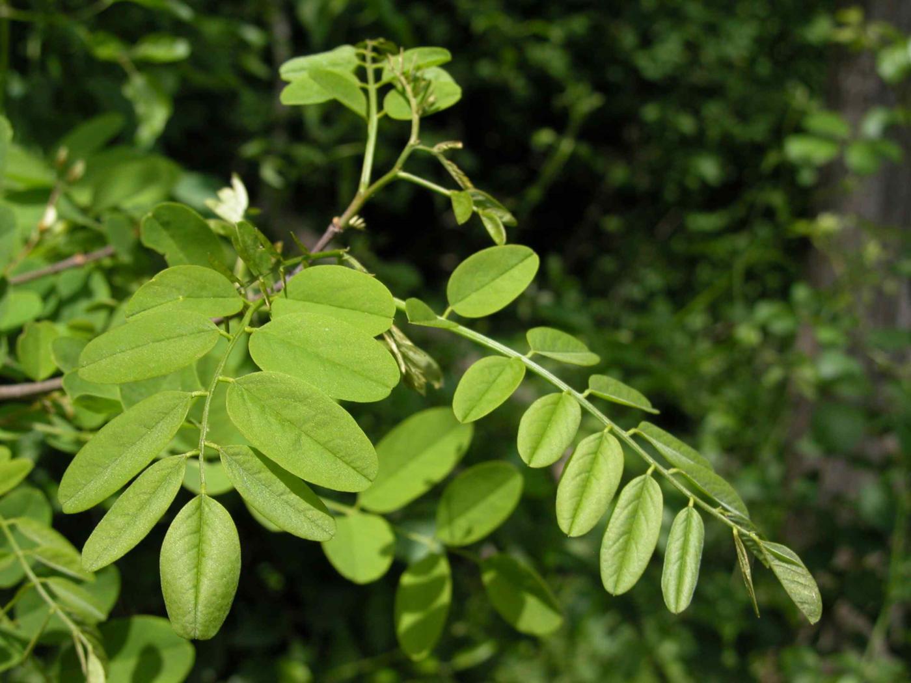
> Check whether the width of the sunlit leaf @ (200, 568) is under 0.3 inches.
no
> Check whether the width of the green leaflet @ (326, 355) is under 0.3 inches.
no
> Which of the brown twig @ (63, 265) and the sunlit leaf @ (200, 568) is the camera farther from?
the brown twig
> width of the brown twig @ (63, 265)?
around 0.3 centimeters
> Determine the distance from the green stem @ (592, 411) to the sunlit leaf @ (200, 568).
around 11.0 centimeters
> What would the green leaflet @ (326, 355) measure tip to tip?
around 4.0 centimeters
